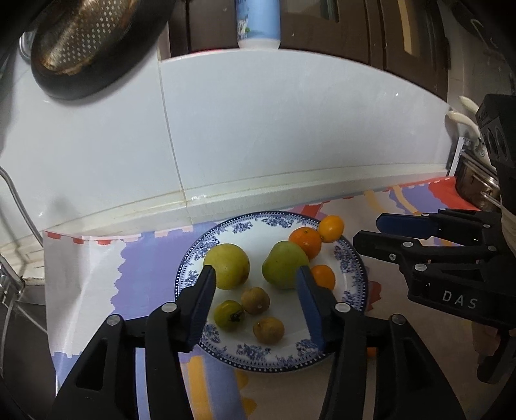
Question: How wide is the brownish-green round fruit at pixel 255,299 from the gripper's point of view (inches)? Just the number.
Answer: 1.1

Question: Tell me the distance between the blue-patterned plate at pixel 255,232 and the brownish-green round fruit at pixel 255,299. I need it in inches. Just the number.
Answer: 4.6

Question: Tell me how far into the scene the blue-patterned plate at pixel 255,232 sits, measured from the camera. I need it in inches. Just the number.
Answer: 10.8

